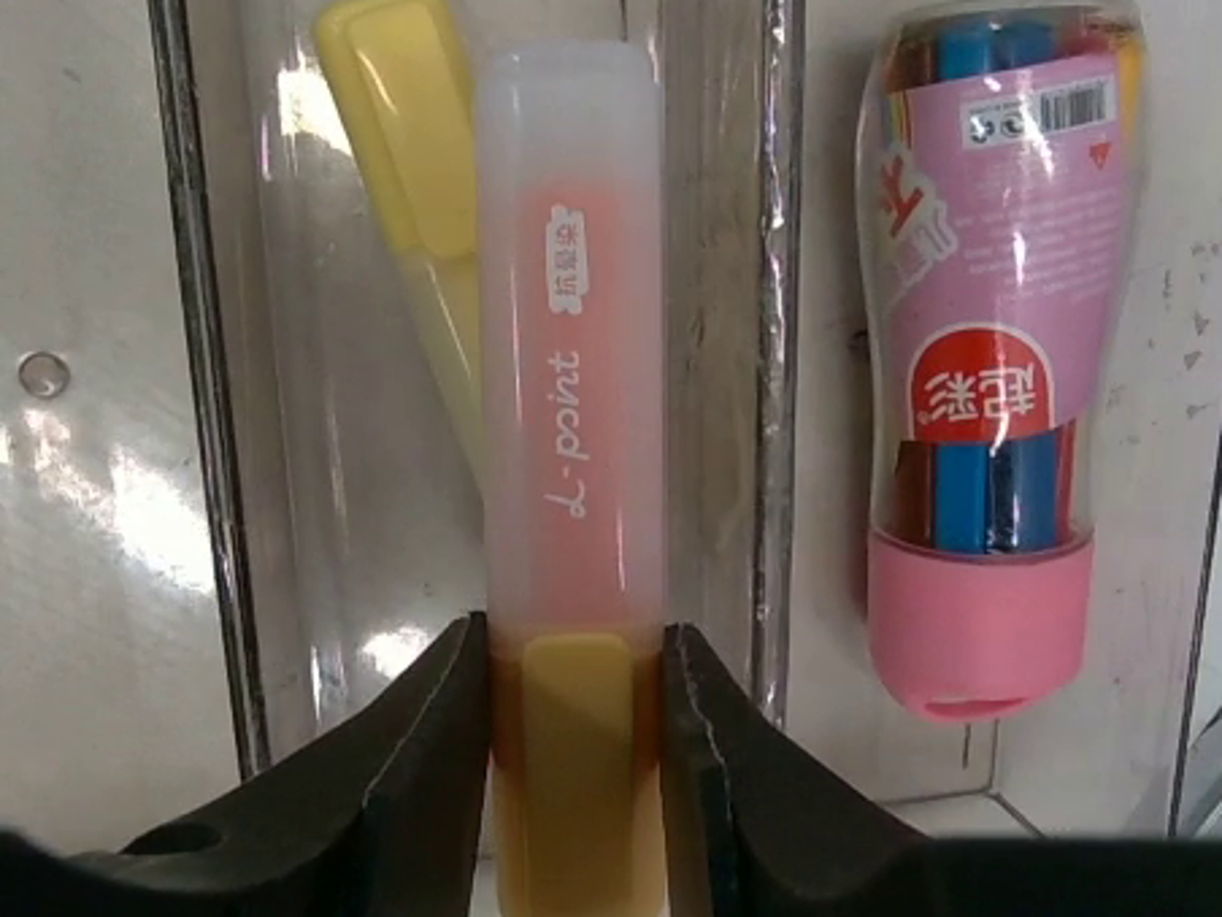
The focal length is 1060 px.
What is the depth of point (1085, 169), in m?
0.170
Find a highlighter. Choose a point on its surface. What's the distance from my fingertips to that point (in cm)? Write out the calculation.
Where the fingertips would meet: pixel (578, 645), depth ≈ 14.9 cm
Highlighter: pixel (571, 112), depth ≈ 12.4 cm
Forward = object depth - fingertip depth = 12.4 - 14.9 = -2.5 cm
Right of the fingertips ≈ 0.0 cm
Down from the fingertips ≈ -6.5 cm
Distance = sqrt(forward^2 + right^2 + down^2) = sqrt((-2.5)^2 + 0.0^2 + (-6.5)^2) = 7.0 cm
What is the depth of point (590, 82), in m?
0.124
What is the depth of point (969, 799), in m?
0.252
